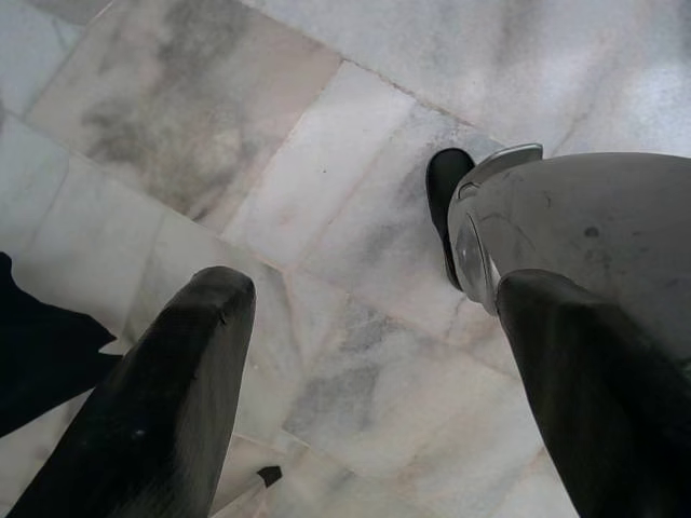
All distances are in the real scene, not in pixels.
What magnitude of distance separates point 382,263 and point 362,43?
297mm

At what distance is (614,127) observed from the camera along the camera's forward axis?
0.554 metres

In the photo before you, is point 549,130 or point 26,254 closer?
point 549,130

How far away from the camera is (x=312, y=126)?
0.602m

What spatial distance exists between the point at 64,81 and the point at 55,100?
0.033 meters

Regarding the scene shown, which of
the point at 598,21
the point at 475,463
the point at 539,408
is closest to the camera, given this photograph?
the point at 539,408

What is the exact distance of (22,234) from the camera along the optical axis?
70.8cm

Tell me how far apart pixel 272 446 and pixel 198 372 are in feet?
2.322

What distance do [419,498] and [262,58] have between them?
2.280 feet

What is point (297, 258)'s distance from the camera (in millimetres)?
642

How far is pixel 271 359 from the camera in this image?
67.7 cm

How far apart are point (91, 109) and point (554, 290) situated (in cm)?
74.4

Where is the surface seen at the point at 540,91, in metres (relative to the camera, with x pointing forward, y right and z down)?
(0.557, 0.246, -0.217)

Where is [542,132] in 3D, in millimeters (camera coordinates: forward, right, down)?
(566, 252, -167)

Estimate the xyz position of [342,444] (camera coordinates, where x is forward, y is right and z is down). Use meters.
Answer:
(0.684, -0.010, 0.289)

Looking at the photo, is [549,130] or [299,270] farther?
[299,270]

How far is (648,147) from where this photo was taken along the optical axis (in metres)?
0.556

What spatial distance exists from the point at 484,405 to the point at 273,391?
321mm

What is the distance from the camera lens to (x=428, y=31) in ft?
1.830

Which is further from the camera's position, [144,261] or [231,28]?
[144,261]

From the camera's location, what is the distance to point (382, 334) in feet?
2.116

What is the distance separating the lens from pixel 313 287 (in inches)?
25.48

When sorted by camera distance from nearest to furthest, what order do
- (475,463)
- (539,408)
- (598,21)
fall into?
(539,408) < (598,21) < (475,463)
